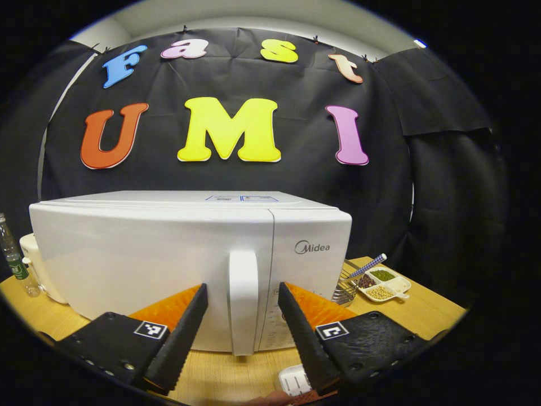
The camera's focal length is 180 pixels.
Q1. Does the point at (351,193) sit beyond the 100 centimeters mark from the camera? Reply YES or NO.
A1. NO

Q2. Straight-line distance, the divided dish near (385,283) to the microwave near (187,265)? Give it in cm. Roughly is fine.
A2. 44 centimeters

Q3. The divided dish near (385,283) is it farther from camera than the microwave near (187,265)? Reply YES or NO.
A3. YES

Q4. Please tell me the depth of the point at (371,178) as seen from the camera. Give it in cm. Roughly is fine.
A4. 64 centimeters

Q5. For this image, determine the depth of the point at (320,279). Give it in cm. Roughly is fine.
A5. 14 centimeters

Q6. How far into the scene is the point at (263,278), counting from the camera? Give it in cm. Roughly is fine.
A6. 13 centimeters

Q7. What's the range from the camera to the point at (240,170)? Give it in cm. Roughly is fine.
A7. 55 centimeters

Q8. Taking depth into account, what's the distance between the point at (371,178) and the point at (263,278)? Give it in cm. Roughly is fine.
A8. 68 centimeters

